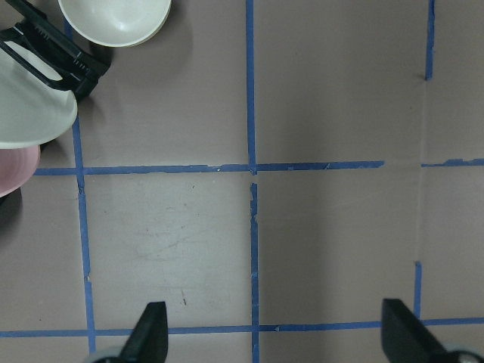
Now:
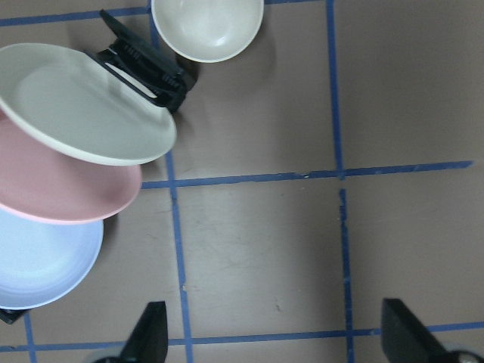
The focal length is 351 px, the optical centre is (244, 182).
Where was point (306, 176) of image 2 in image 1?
[218, 169]
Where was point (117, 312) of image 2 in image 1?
[18, 301]
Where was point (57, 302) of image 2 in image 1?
out of view
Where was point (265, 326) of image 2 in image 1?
[171, 319]
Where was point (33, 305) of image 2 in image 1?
out of view
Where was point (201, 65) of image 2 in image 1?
[114, 51]
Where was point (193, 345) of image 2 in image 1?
[96, 337]
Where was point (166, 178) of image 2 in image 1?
[74, 166]
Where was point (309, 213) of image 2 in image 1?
[220, 207]
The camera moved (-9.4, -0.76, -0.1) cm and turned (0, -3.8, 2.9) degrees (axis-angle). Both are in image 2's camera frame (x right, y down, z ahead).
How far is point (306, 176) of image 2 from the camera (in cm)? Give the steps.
Match in image 1: (218, 169)
Lens distortion: small
With the camera's turn undone = (218, 169) rotated by (0, 3.8, -2.9) degrees = (241, 170)
Disparity in x = 241 - 306 = -65 px
Pixels from centre = 241 - 244 = -3 px
Depth = (focal length · move right - pixels from centre · move ahead) / disparity = (351 · (-9.4) - (-3) · (-0.1)) / (-65) = (-3299.4 - 0.3) / (-65) = -3299.7 / (-65) = 50.8 cm
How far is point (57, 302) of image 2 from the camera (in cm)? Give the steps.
Match in image 1: out of view, so can't triangulate
Depth by eye ≈ 52.8 cm
